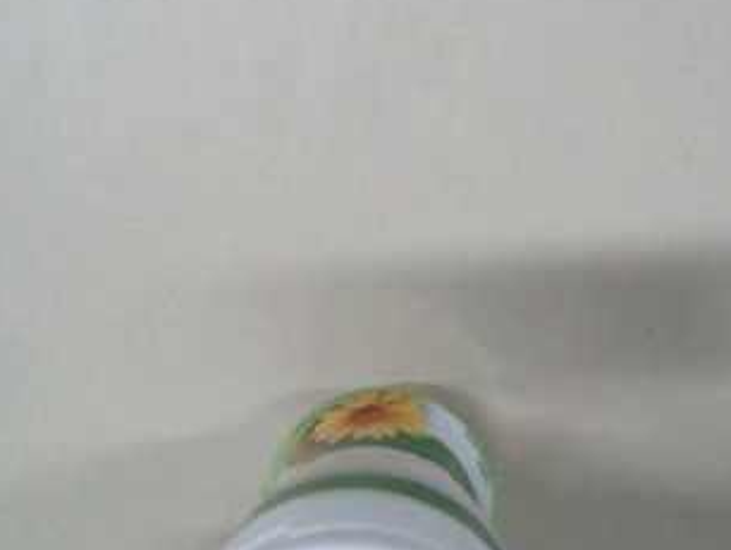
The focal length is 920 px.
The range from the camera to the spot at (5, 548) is 232 millimetres.
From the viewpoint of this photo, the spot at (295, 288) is 216 millimetres away.
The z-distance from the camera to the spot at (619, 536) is 217 millimetres.
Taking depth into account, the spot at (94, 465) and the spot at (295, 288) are 66 millimetres apart.
